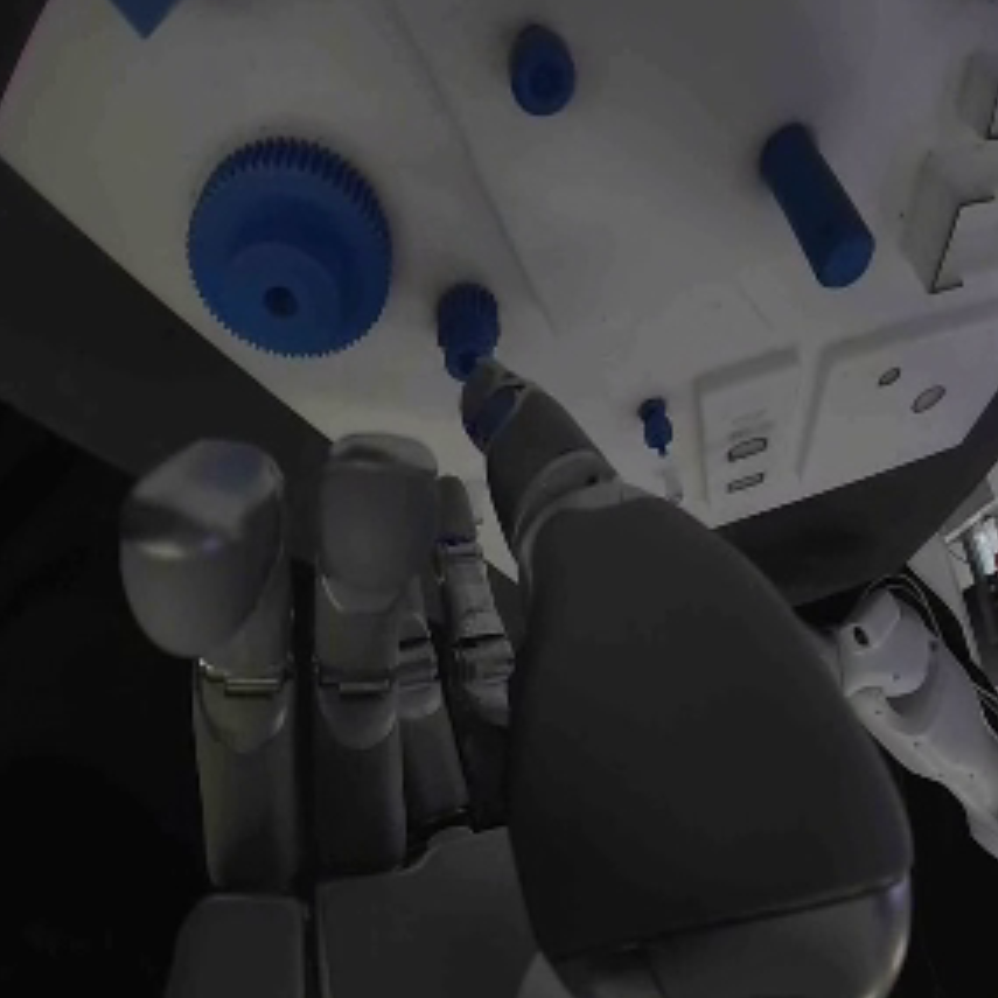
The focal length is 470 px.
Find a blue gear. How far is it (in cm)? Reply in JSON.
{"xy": [288, 246], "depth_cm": 9.9}
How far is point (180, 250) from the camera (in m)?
0.105
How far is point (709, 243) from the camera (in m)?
0.128
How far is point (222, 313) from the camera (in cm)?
11.2
